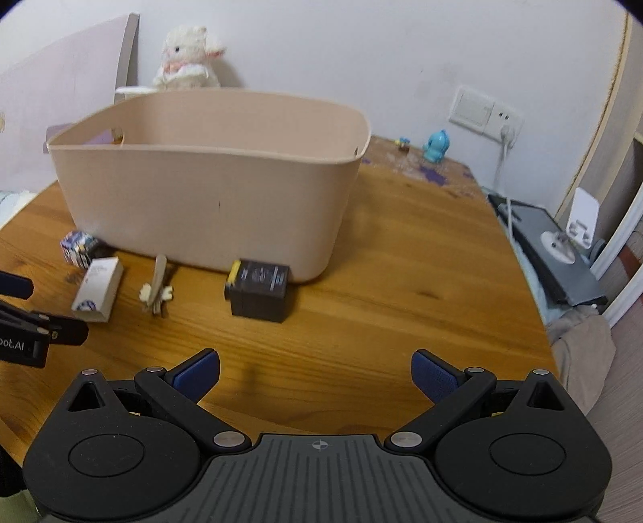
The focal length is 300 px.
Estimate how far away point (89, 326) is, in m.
0.186
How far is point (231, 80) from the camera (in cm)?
54.8
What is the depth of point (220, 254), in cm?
22.3
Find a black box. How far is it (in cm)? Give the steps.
Position in the image: (255, 285)
Opposite edges: (225, 285), (285, 294)
Size in pixels = √((285 − 225)² + (294 − 285)²) = 61 px
True size ≈ 4.3 cm
Depth = focal length × true size / size in pixels = 300 × 4.3 / 61 = 21.1 cm
